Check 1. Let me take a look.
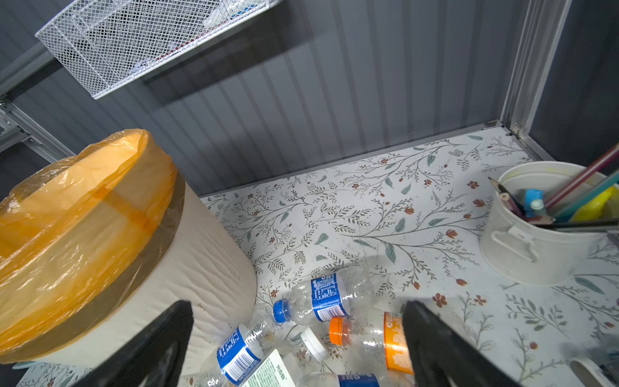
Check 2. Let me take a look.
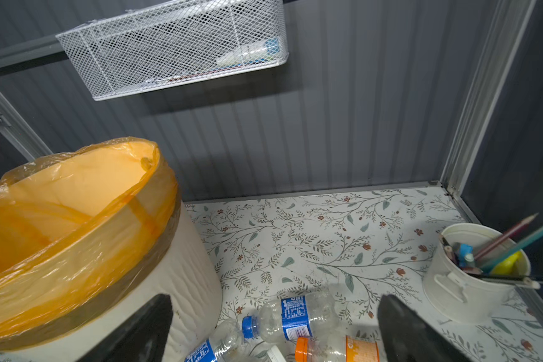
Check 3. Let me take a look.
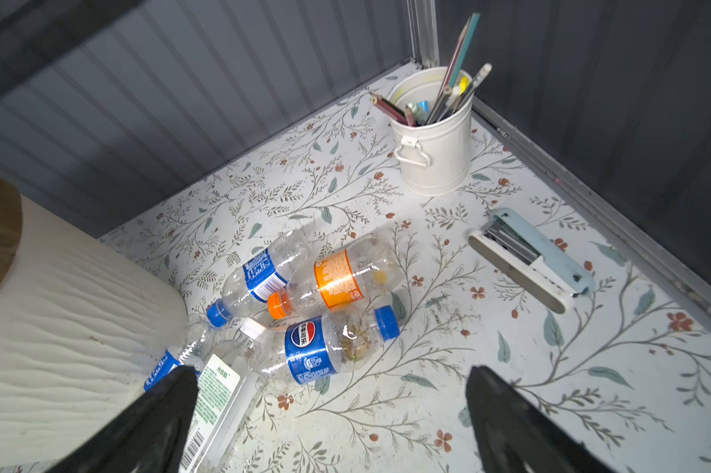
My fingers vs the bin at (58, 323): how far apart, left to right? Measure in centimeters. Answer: left: 25.5 cm
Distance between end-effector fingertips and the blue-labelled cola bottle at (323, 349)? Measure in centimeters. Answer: 18.4 cm
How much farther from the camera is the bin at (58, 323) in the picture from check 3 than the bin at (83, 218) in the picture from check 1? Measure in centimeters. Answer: 7.7 cm
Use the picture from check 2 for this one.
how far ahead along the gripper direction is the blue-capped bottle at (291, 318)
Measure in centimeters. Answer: 14.6 cm
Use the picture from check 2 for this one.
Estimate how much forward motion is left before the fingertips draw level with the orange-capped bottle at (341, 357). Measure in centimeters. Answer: 9.2 cm
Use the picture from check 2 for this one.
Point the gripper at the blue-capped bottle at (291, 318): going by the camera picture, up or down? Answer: down
